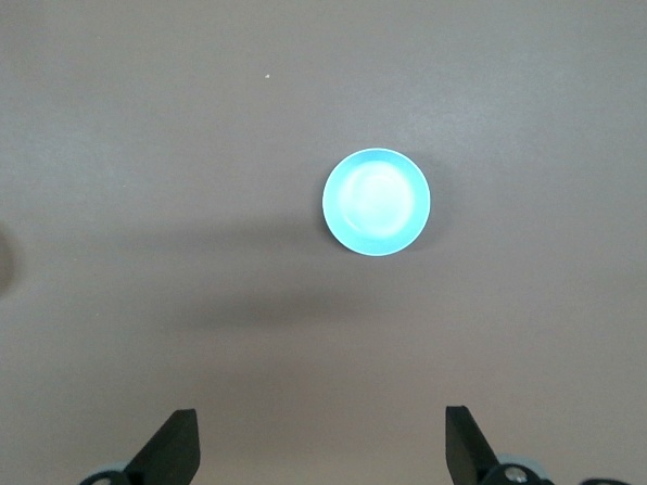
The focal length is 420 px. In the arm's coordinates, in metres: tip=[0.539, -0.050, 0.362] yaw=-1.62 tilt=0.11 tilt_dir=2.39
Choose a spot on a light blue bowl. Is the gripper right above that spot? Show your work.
Light blue bowl: pixel (377, 190)
Where the gripper would land: (359, 250)
Gap right in the picture ≈ 0.020 m
Gap up in the picture ≈ 0.074 m
Picture right, in the arm's axes = (cos(yaw), sin(yaw)) = (cos(-1.62), sin(-1.62)) = (-0.049, -0.999)
Picture up, in the arm's axes = (-sin(yaw), cos(yaw)) = (0.999, -0.049)
Move = gap right * picture right + gap up * picture up = 0.020 * (-0.049, -0.999) + 0.074 * (0.999, -0.049) = (0.073, -0.024) m
Goal = tip + move = (0.539, -0.050) + (0.073, -0.024) = (0.612, -0.074) m
Distance to move = sqrt(0.073^2 + (-0.024)^2) = 0.077 m
Lined up (within 0.02 m)? 0.077 >= 0.02, so no
